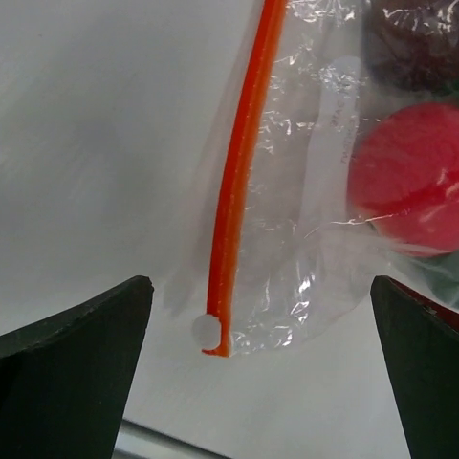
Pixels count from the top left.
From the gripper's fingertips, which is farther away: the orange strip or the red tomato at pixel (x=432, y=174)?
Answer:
red tomato
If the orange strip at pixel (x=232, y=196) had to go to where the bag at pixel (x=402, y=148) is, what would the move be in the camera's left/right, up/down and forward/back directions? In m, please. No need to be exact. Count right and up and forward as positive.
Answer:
0.08, 0.02, -0.01
